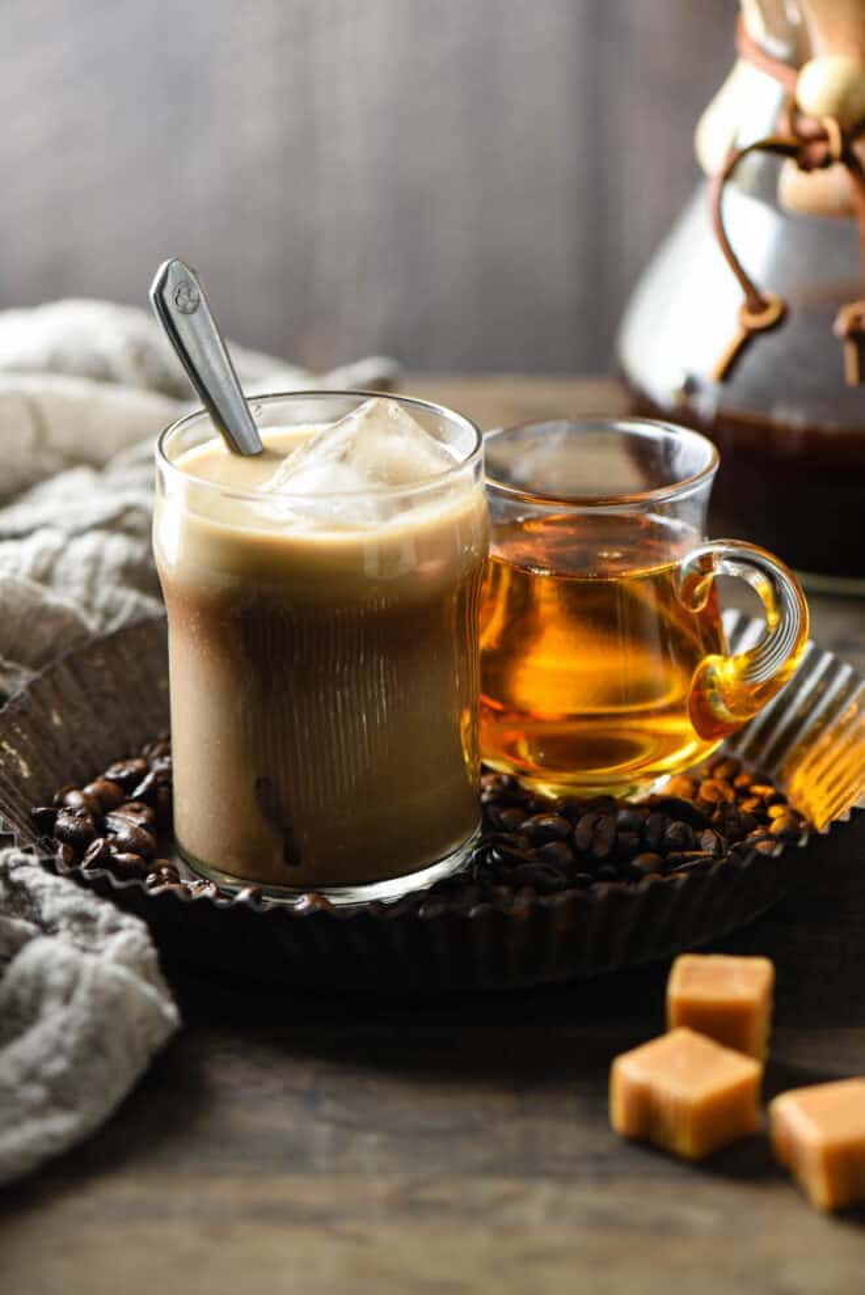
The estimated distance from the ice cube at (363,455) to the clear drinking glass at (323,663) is 4.7 centimeters.
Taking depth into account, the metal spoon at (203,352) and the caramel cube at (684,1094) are 19.2 centimeters apart.
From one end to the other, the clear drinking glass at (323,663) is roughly 11.2 centimeters.
